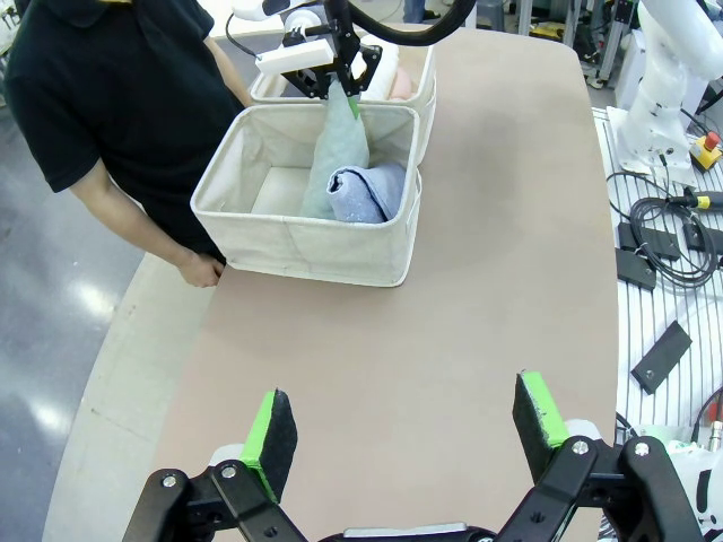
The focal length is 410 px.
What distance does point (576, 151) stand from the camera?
25.83 inches

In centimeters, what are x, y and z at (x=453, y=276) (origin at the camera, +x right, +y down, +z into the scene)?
(13.2, 0.0, 56.9)

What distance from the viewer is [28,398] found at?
58.42 inches

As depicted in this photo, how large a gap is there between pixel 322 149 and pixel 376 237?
150 millimetres

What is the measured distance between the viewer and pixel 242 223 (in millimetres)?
501

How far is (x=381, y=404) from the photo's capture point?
49.5cm

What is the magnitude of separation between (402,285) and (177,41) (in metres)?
0.557

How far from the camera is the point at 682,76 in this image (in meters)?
0.598

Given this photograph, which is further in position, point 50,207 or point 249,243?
point 50,207

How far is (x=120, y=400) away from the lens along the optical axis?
56.21 inches

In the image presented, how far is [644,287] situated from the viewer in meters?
0.660

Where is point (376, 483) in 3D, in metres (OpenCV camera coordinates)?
(0.020, 0.248, 0.447)

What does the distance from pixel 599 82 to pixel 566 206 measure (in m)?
2.128

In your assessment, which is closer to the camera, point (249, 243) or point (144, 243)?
point (249, 243)

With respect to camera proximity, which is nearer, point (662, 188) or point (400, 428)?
point (400, 428)

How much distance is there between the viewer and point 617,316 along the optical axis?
0.506 metres

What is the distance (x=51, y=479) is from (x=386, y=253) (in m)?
1.857
